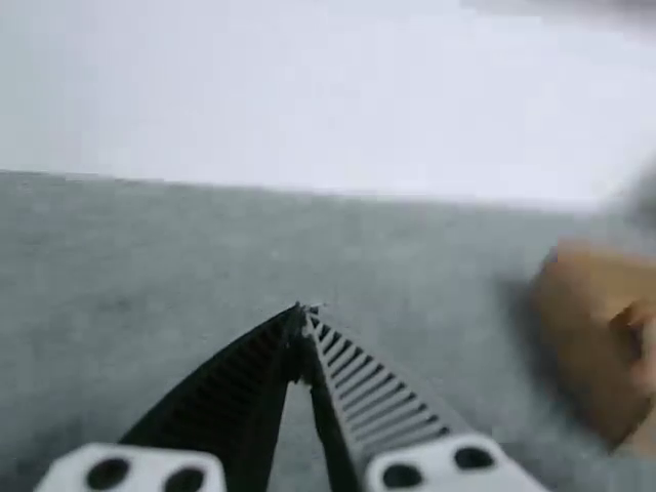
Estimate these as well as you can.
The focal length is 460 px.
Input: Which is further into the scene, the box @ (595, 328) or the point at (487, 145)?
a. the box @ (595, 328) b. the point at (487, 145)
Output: b
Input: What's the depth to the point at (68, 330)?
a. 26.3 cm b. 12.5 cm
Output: a
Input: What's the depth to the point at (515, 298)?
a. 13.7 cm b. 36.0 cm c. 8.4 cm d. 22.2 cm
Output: b
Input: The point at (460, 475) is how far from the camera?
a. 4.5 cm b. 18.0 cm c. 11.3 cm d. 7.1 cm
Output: d
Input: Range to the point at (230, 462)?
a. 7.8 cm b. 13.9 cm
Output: a
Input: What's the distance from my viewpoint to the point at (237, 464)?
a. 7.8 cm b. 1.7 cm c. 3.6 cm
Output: a
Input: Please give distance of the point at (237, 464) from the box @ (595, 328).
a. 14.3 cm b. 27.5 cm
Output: b
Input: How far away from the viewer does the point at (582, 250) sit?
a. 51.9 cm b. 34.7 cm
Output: b
